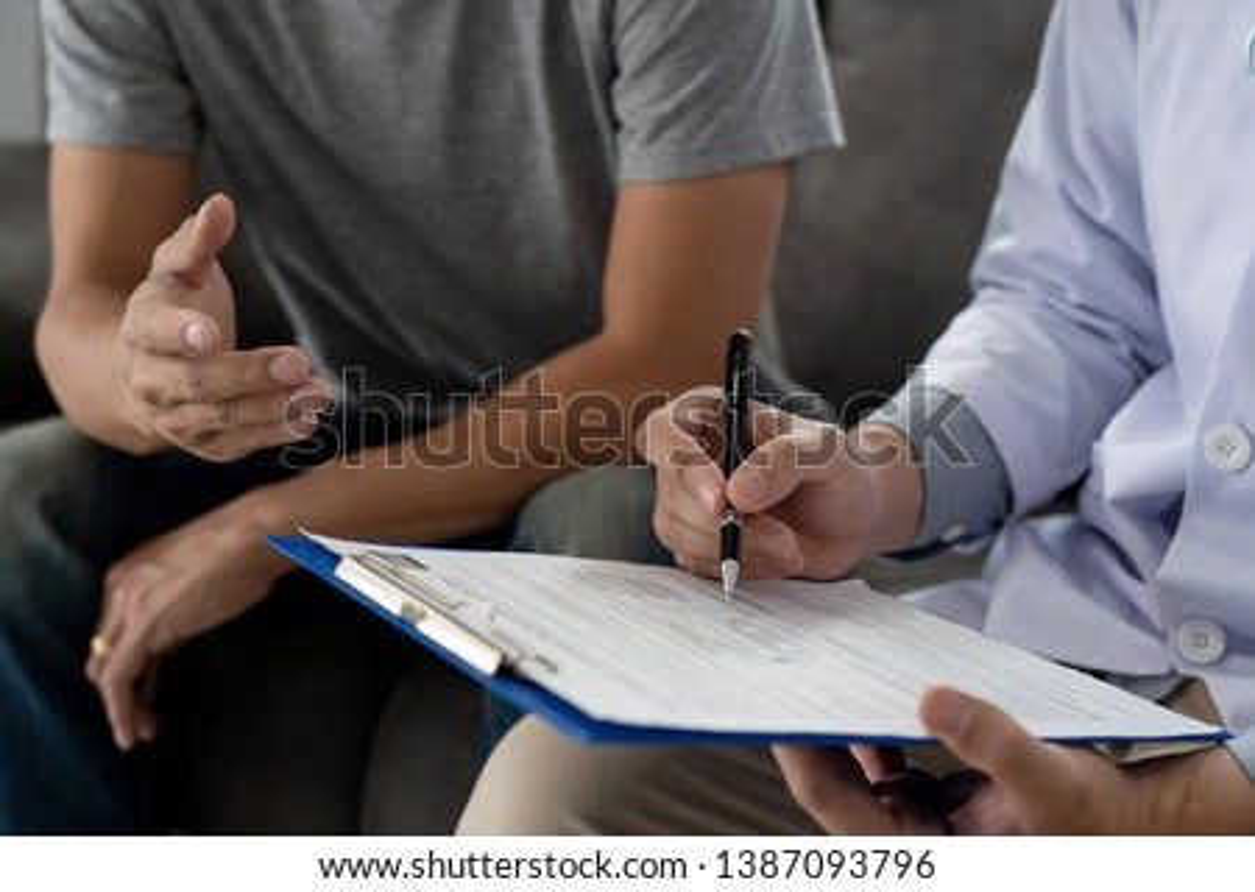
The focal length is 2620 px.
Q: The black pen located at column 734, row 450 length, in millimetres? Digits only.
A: 121
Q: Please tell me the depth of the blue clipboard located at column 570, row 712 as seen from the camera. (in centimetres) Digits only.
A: 95.0
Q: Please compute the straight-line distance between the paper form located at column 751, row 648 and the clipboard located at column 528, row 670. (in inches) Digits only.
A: 4.8
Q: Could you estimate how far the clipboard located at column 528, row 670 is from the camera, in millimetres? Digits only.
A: 971
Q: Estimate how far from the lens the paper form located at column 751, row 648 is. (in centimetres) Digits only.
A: 105.7
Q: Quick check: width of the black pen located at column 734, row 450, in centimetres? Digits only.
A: 1.0
